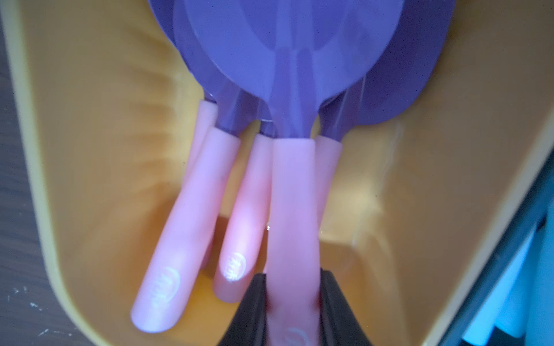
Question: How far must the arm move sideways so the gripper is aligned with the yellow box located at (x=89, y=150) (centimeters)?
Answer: 9.1 centimetres to the left

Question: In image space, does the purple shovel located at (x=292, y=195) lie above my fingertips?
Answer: yes

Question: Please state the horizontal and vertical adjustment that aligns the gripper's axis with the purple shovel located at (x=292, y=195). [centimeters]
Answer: 0.2 centimetres to the left, then 4.6 centimetres up

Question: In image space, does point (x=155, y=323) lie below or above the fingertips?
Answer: below

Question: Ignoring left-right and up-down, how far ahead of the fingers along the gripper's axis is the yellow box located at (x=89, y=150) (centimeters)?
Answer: ~1.9 centimetres

